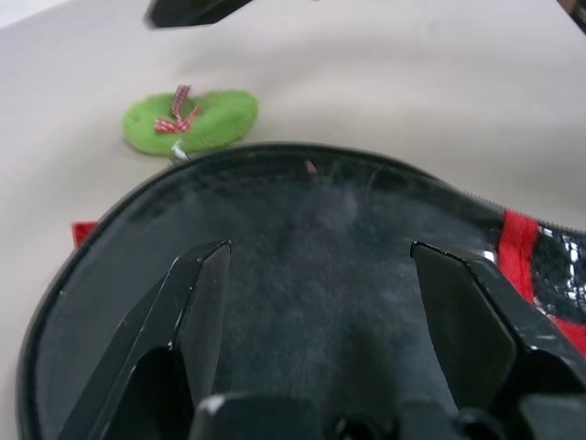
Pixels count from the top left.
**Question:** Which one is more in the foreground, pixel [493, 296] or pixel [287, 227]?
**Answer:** Pixel [493, 296].

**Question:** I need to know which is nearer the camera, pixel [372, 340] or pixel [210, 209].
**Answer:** Pixel [372, 340].

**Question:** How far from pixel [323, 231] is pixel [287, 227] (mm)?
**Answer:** Approximately 16 millimetres.

